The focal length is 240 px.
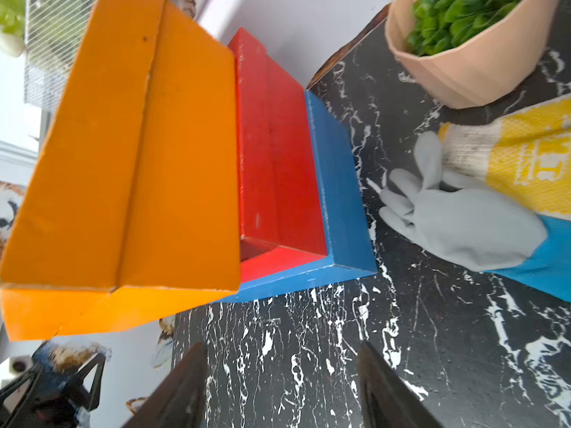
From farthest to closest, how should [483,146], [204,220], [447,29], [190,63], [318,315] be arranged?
1. [318,315]
2. [483,146]
3. [447,29]
4. [190,63]
5. [204,220]

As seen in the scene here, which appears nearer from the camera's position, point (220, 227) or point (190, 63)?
point (220, 227)

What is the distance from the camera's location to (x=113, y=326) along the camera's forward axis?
238 millimetres

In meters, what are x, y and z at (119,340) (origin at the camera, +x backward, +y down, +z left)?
(-0.698, 0.348, 0.491)

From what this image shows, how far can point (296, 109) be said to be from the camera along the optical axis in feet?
1.06

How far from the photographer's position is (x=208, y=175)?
0.626 ft

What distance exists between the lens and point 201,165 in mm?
189

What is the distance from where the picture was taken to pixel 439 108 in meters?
0.33

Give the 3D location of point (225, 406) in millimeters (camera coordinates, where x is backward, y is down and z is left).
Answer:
(-514, 390, 131)

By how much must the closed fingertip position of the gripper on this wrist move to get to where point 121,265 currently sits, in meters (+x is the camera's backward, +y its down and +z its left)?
(-0.034, -0.026, 0.088)

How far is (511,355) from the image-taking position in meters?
0.23

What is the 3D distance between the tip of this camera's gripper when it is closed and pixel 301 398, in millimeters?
364

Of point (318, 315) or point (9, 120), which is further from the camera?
point (9, 120)

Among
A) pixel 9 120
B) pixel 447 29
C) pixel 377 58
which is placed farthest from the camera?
pixel 9 120

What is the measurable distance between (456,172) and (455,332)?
0.17 metres

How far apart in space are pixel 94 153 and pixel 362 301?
340 millimetres

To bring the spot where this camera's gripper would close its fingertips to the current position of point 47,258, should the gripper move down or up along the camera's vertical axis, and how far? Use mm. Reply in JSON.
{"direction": "up", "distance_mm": 33}

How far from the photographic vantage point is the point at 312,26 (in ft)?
1.57

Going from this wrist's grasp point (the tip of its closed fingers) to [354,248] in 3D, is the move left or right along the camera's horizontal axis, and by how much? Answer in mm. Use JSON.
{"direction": "right", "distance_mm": 89}

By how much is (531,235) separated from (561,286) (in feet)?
0.15

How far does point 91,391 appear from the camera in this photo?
1.277 feet

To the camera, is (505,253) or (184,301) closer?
(184,301)

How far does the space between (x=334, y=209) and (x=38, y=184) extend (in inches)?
10.35

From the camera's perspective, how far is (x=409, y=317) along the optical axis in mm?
298

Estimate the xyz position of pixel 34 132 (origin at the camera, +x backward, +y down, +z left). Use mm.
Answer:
(-629, -202, 668)

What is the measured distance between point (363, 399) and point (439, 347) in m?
0.24

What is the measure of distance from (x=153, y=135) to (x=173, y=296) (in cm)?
10.5
